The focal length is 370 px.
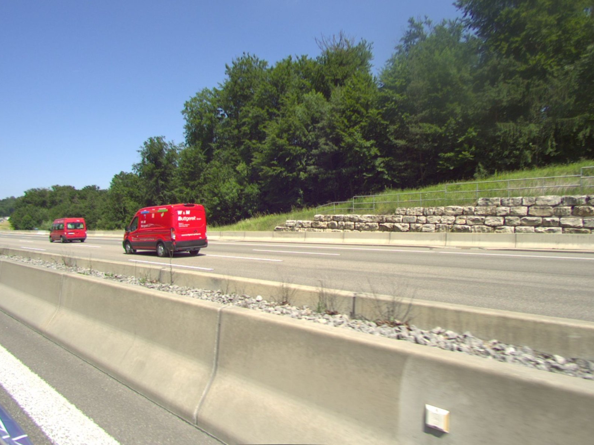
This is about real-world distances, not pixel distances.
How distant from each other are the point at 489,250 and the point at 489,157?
15.3 metres

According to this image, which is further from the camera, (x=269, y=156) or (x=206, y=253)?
(x=269, y=156)

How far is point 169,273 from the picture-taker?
11.6m

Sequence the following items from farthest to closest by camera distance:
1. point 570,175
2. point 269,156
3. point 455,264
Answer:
point 269,156 → point 570,175 → point 455,264

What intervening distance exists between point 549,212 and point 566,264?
1100 centimetres

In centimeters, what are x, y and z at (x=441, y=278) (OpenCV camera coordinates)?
(381, 145, 997)

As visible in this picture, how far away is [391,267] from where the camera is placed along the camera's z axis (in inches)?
495

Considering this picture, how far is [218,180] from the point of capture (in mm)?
54797

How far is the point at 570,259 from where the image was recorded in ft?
48.9

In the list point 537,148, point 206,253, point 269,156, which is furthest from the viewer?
point 269,156

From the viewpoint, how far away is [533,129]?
28120 millimetres

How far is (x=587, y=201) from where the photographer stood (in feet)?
69.3

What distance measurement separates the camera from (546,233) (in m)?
22.0

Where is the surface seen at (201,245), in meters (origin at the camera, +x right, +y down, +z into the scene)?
(-4.02, 0.94, 15.40)

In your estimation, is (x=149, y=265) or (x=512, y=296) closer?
(x=512, y=296)

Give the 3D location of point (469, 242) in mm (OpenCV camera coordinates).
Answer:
(9647, 1076, 21143)

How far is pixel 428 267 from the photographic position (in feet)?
40.9

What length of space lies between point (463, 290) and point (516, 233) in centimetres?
1748

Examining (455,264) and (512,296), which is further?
(455,264)

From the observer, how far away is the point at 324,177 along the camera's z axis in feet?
130

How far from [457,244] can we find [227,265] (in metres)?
13.9

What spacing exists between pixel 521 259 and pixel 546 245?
5.57 meters

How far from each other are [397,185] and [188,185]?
3857 centimetres
